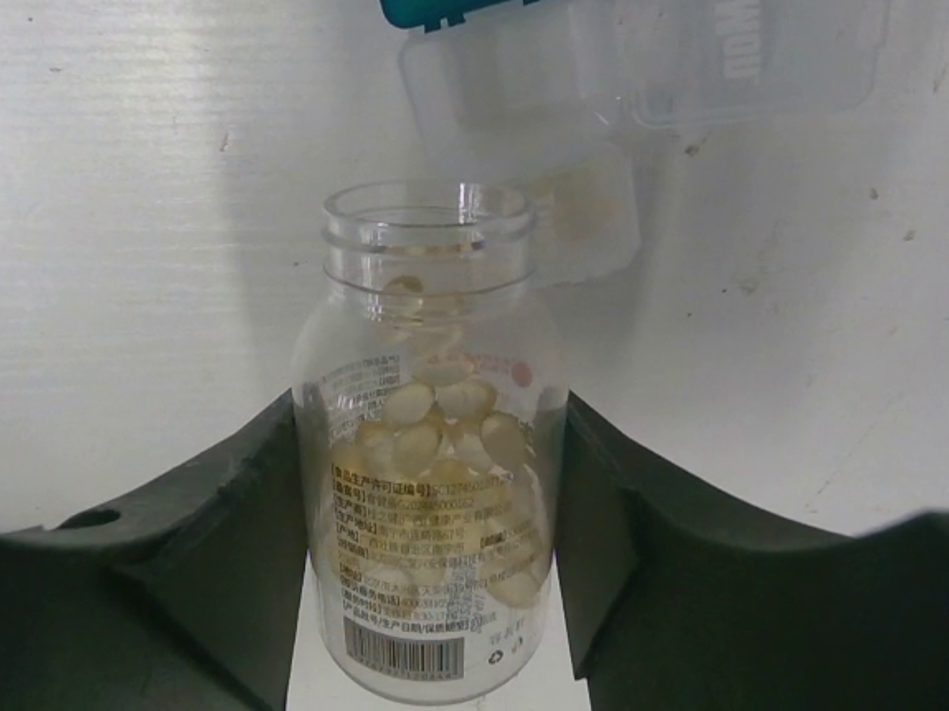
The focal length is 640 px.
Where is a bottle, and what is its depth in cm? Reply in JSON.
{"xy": [431, 390], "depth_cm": 10.5}
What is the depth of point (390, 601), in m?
0.112
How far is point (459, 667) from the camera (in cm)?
11.6
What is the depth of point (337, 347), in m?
0.108
